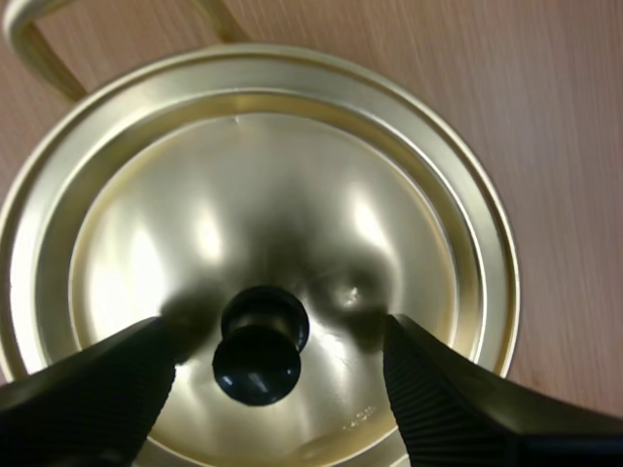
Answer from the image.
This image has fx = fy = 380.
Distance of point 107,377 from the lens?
3.8 inches
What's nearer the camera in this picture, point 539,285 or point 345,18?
Point 345,18
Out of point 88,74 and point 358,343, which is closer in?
Point 358,343
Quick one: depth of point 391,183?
5.4 inches
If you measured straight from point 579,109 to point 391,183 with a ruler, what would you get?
4.7 inches
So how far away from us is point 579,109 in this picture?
7.2 inches
